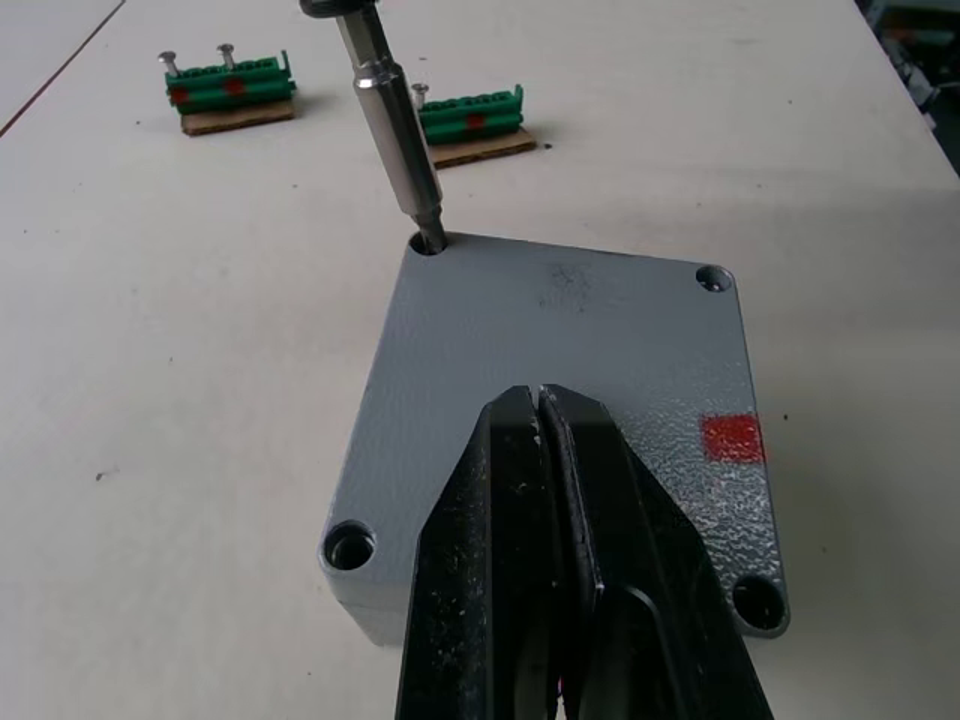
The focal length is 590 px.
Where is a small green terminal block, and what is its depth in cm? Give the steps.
Location: (482, 116)
Edges: (469, 97), (478, 138)
Apparent span = √((478 − 469)² + (138 − 97)²) = 42 px
True span ≈ 1.6 cm
Distance = focal length × true span / apparent span = 590 × 1.6 / 42 = 22.5 cm
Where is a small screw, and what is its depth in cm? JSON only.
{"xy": [168, 56], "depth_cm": 21.5}
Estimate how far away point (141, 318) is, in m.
0.18
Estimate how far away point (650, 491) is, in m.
0.08
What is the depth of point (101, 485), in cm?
14.9
